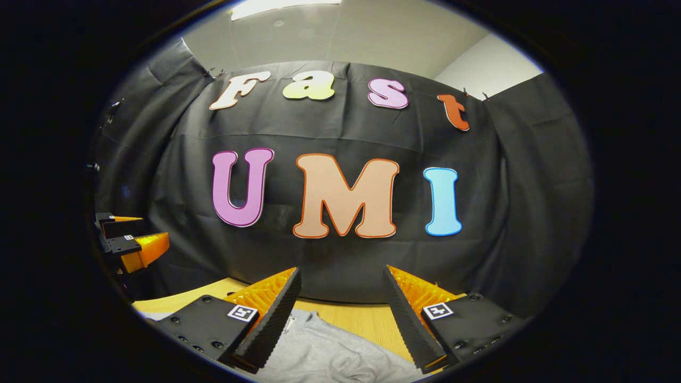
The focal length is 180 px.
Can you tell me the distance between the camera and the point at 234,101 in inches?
22.89

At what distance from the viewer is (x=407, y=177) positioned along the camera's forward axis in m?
0.637

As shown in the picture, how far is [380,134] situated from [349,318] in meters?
0.813

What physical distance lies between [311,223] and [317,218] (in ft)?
0.093

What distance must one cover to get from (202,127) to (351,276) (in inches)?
37.38

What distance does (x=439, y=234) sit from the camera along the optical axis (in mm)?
587

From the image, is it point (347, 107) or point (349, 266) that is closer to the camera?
point (349, 266)

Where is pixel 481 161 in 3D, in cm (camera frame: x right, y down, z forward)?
(74.0, -20.1, 65.9)

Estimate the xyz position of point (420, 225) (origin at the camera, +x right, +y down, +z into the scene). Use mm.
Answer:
(302, 129, 599)

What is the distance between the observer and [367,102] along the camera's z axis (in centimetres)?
68.4

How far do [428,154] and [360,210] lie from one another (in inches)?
16.14

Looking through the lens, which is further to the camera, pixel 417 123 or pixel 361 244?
pixel 417 123

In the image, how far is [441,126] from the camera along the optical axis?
2.263 ft

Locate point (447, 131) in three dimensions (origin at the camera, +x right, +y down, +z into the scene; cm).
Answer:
(53.4, -36.5, 68.6)

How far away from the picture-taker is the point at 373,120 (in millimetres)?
663

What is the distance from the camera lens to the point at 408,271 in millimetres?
562

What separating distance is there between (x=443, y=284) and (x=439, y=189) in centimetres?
47.5

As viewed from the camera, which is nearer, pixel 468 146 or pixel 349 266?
pixel 349 266

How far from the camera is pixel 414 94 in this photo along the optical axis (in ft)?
2.383

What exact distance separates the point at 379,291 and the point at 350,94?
3.214 feet

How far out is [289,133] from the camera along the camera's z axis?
2.048 ft
